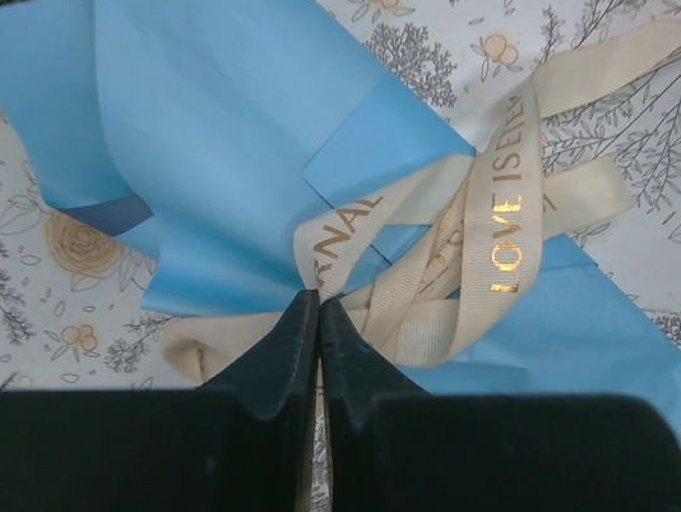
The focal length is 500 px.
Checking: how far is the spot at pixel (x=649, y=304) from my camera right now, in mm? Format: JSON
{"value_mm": 250}
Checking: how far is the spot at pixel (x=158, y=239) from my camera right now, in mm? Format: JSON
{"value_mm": 178}
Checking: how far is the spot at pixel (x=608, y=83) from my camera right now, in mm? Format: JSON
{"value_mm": 222}
